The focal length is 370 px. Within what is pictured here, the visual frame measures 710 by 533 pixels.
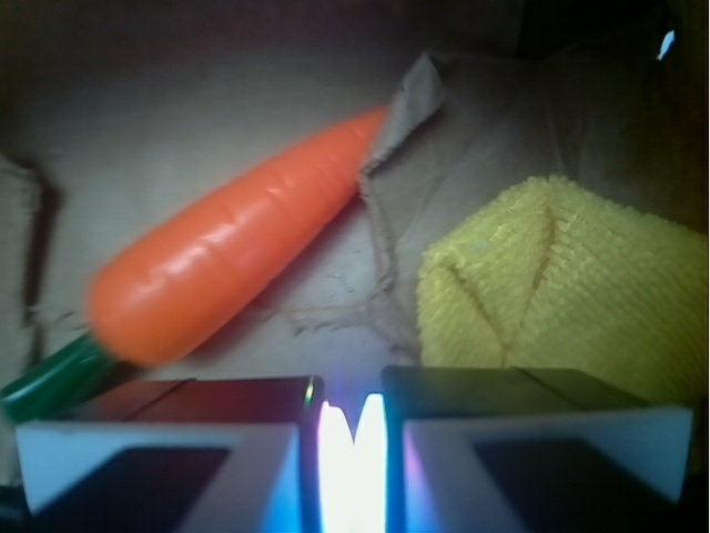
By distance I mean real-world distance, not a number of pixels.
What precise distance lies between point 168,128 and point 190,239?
5.0 cm

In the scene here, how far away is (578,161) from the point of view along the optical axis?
0.096m

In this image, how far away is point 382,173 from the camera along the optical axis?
9.6 centimetres

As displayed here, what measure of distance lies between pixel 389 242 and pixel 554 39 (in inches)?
2.84

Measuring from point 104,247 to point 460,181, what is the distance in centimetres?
10.8

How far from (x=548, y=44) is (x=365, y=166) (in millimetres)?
63

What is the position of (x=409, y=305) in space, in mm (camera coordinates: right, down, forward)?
(20, 9, 100)

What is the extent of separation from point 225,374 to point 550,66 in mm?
126

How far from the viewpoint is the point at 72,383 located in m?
0.087

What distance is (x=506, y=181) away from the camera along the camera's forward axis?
0.325ft

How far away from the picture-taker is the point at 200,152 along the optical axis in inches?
4.41

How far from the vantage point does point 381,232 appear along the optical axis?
0.324 ft

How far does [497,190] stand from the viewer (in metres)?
0.099

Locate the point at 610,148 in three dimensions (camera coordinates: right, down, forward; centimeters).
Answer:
(7.5, -3.4, 9.4)

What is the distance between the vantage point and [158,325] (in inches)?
3.26

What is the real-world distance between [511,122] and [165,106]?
0.339 feet

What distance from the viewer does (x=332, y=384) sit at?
0.342ft

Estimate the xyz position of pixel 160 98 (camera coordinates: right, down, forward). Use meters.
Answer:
(-0.055, -0.054, 0.111)
